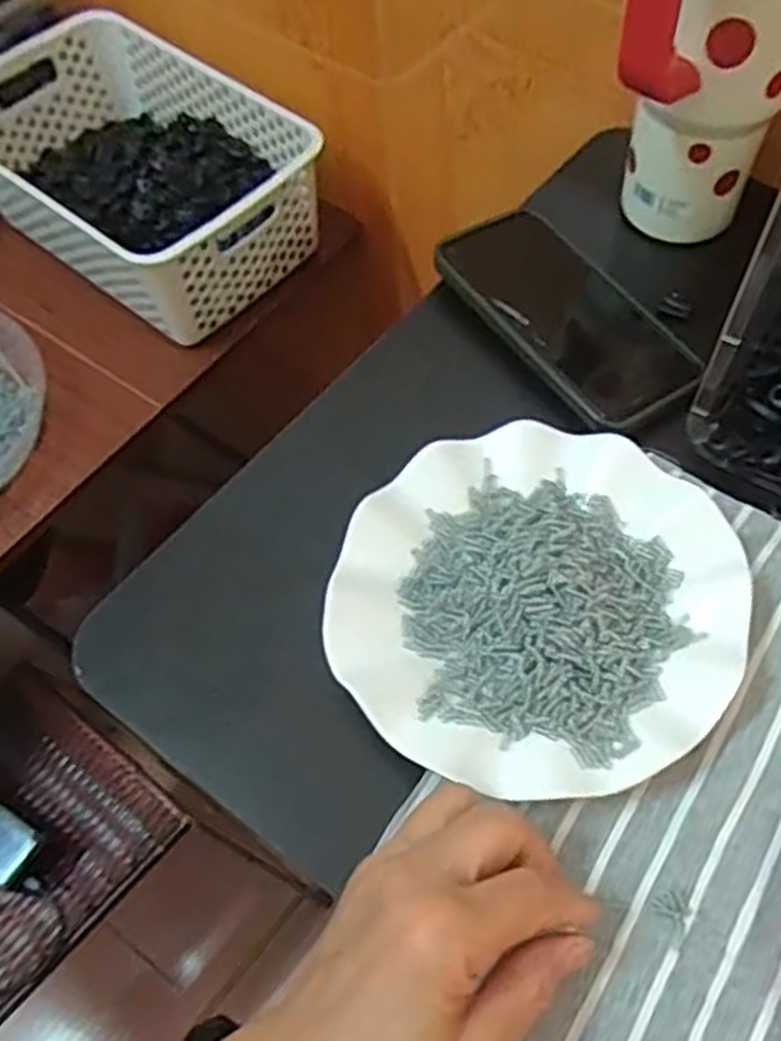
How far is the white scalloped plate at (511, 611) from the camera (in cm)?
38.2
